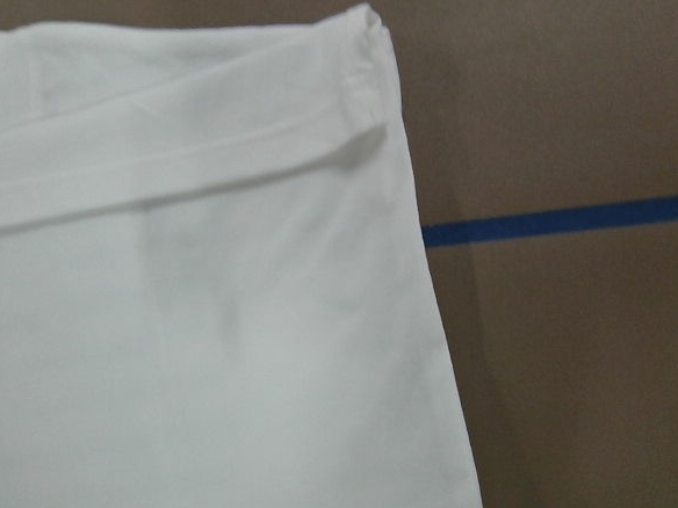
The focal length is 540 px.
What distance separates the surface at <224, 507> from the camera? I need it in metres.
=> 0.248 m.
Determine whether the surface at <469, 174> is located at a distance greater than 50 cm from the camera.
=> No.
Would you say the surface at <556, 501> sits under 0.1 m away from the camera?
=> No.
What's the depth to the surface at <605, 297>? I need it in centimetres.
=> 21.7 cm.
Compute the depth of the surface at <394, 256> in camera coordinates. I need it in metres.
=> 0.231 m.
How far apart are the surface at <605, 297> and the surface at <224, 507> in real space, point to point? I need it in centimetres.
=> 19.1 cm.
